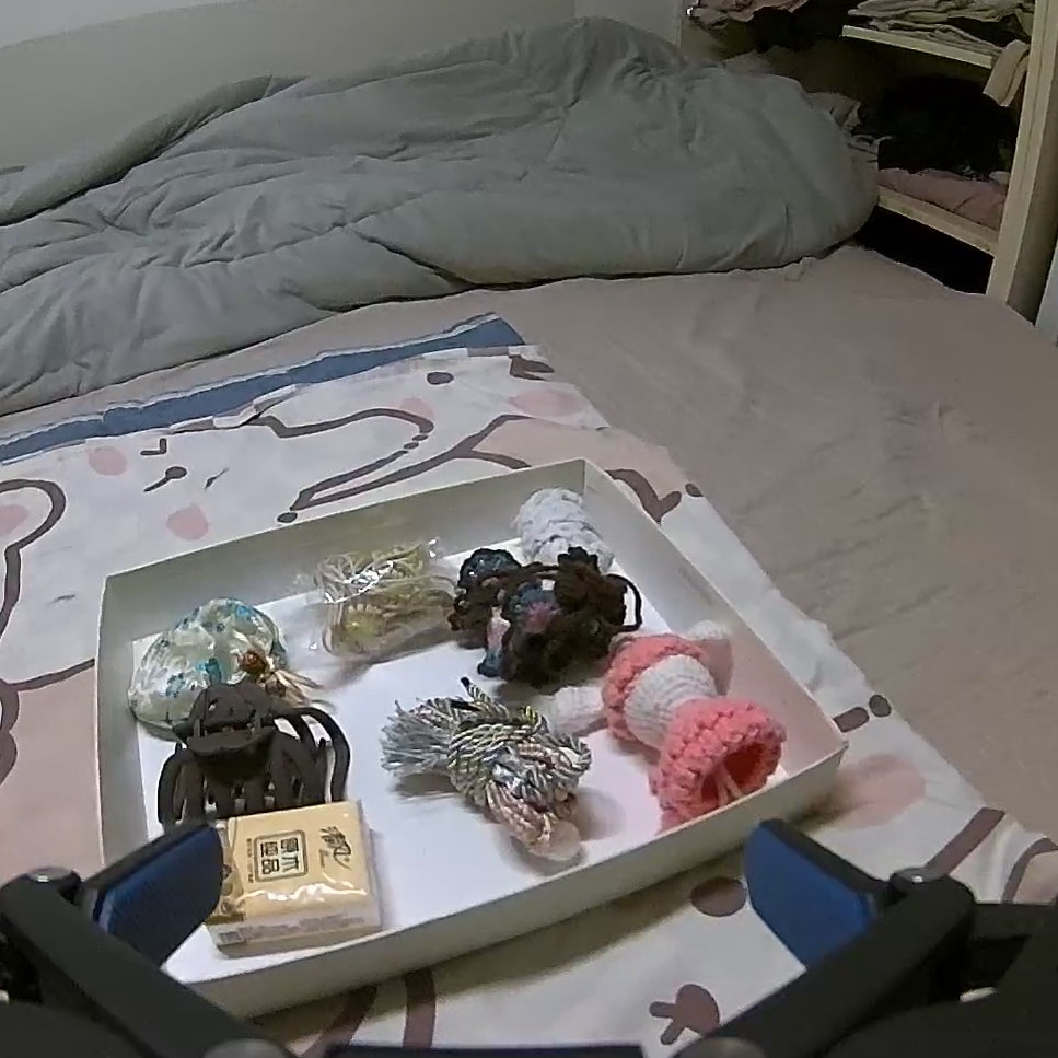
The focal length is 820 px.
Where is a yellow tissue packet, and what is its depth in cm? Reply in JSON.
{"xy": [300, 874], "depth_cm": 32.1}
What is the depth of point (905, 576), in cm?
52.6
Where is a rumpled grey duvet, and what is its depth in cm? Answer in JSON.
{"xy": [256, 218], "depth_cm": 81.6}
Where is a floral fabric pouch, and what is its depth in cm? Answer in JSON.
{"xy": [201, 666], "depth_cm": 41.0}
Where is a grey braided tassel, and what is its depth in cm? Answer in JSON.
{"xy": [491, 759], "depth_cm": 35.8}
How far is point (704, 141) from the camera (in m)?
0.976
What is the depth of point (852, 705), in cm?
39.8
